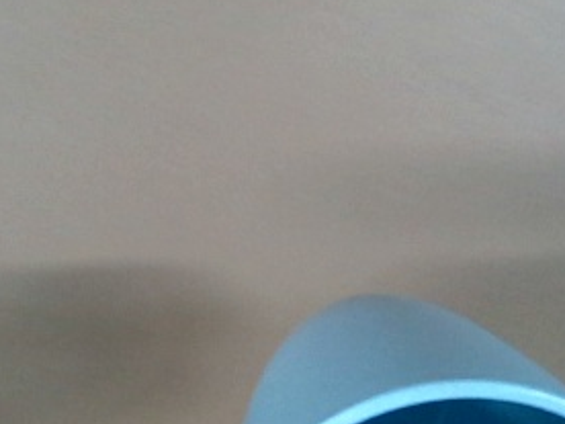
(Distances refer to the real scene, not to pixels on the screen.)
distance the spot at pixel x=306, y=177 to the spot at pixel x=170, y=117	6.1 centimetres
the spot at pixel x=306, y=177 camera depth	33.7 centimetres
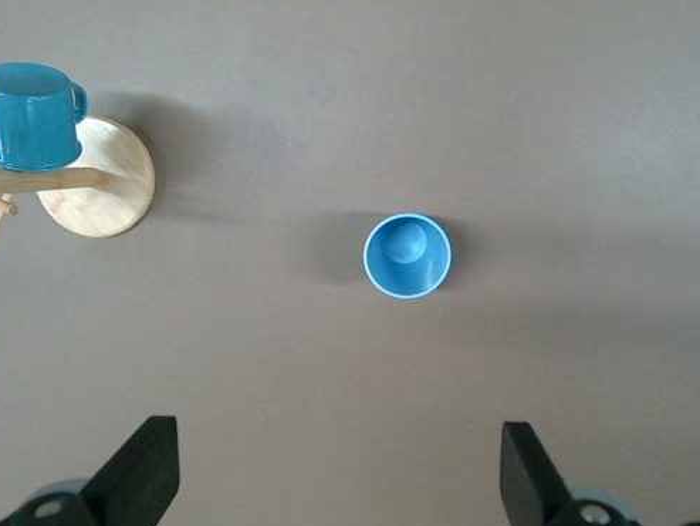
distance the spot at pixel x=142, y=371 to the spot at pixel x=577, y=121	56.2 centimetres
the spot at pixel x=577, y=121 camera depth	56.7 centimetres
